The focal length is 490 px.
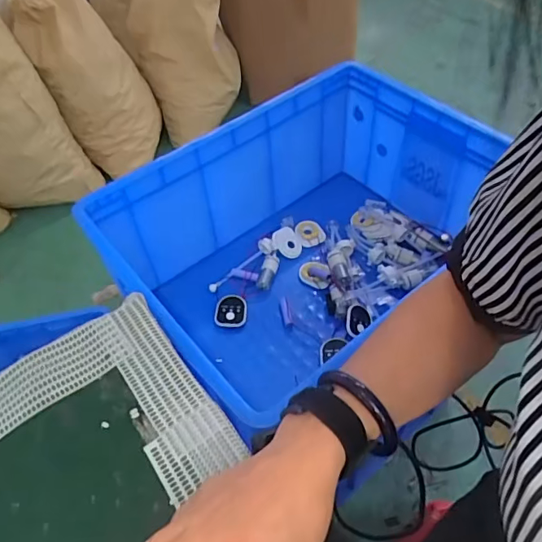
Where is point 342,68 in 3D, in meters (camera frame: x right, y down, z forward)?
(0.114, -0.325, 0.792)

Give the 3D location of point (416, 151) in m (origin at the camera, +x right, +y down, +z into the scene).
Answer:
(0.232, -0.190, 0.785)

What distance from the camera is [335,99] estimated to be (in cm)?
82.2

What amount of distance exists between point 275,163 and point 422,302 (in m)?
0.509

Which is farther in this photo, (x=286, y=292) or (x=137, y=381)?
(x=286, y=292)

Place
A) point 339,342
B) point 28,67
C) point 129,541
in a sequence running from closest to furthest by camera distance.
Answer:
point 129,541
point 339,342
point 28,67

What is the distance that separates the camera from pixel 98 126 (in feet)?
5.121

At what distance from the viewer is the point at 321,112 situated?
830 millimetres

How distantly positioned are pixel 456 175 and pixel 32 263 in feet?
4.150

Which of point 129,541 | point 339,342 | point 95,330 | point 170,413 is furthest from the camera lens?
point 339,342

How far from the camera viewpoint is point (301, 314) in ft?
2.590

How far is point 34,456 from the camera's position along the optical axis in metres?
0.386

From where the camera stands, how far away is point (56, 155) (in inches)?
59.80

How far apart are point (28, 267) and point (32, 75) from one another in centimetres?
56.5

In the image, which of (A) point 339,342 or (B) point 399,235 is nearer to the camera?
(A) point 339,342

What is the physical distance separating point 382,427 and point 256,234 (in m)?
0.604

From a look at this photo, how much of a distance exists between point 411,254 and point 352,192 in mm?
226

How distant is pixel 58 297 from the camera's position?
149.7 centimetres

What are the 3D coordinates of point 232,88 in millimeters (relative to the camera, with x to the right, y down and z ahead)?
(-127, -603, 1624)

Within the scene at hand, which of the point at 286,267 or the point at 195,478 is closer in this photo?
the point at 195,478

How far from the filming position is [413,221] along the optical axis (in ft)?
2.805

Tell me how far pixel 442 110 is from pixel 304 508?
1.986 ft

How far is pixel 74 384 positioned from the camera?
0.426 m
